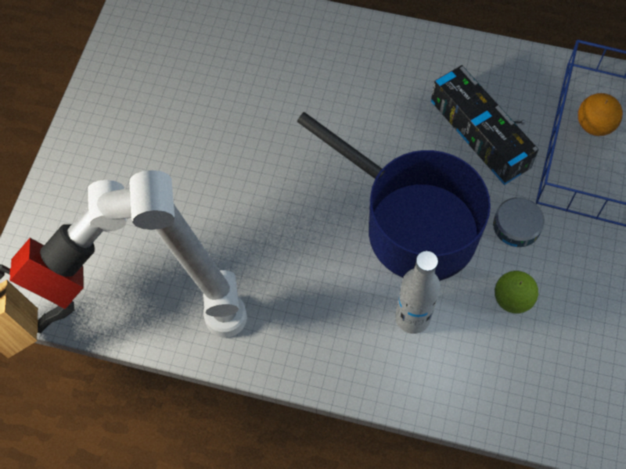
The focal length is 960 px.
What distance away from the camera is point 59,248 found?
1.408 metres

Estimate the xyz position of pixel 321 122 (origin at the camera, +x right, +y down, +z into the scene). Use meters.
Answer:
(0.015, -0.210, 1.791)

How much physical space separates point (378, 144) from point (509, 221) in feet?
0.935

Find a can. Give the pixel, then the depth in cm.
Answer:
(518, 222), 165.9 cm

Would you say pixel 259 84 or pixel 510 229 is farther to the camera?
pixel 259 84

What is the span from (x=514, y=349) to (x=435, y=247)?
22.2cm

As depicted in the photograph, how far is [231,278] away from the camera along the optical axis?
4.966 feet

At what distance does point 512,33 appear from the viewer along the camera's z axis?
2.654 metres

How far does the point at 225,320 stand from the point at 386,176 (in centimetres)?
37.1

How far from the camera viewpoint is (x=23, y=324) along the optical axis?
57.60 inches

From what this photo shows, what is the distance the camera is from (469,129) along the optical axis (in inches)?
68.22

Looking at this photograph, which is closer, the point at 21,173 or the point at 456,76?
the point at 456,76

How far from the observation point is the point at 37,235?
66.51 inches

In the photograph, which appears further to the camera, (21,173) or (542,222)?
(21,173)

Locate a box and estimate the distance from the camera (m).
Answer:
(483,124), 1.707 m

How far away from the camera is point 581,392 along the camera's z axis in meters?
1.561

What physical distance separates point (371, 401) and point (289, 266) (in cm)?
27.7

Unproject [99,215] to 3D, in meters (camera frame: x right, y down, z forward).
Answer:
(-0.306, -0.028, 1.374)

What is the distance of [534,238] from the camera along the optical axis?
65.25 inches
